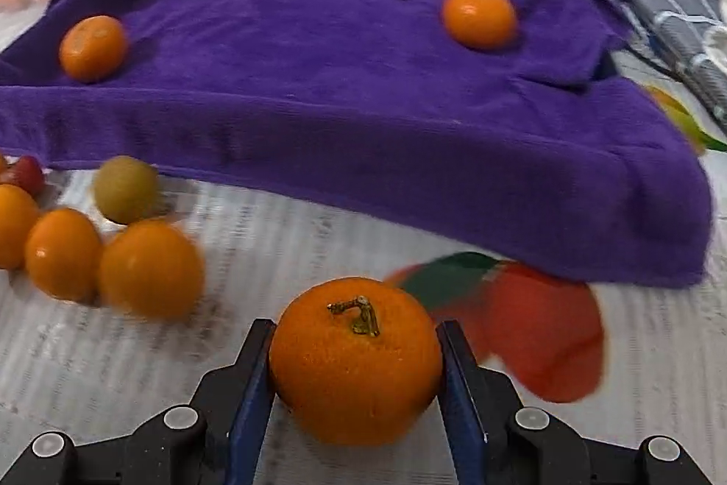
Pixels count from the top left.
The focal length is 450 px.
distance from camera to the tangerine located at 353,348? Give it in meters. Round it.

0.09 meters or so.

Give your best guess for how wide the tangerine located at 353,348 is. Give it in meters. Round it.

Approximately 0.04 meters.

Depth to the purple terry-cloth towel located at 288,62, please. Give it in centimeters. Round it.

22 centimeters, roughly.

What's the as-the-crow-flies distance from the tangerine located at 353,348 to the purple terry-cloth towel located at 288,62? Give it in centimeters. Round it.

Approximately 17 centimeters.

